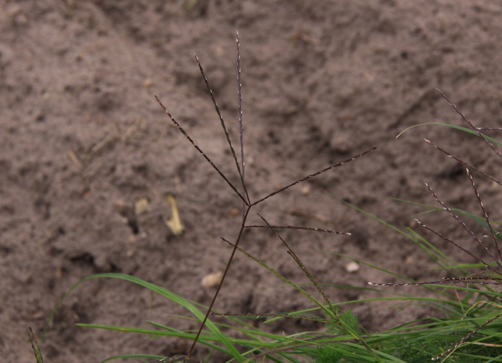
Operator: Range to the green grass blade near (168, 297)? Round it.
Robot: 0.36m
Operator: Compute the depth of the surface at (72, 312) in camera coordinates. Round it.
Robot: 0.51m
Operator: Range to the brown stalk near (315, 174)? Round it.
Robot: 0.29m
